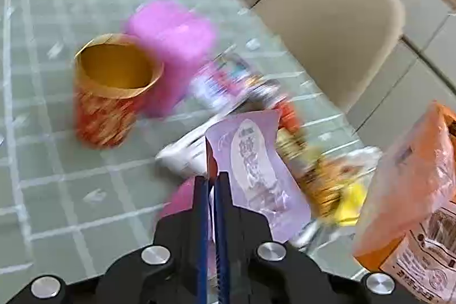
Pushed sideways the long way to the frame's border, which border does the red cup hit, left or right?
right
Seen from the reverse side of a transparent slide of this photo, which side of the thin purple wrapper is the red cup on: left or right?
right
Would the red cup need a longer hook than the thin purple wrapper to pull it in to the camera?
yes
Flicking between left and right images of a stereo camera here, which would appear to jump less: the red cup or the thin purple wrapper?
the red cup
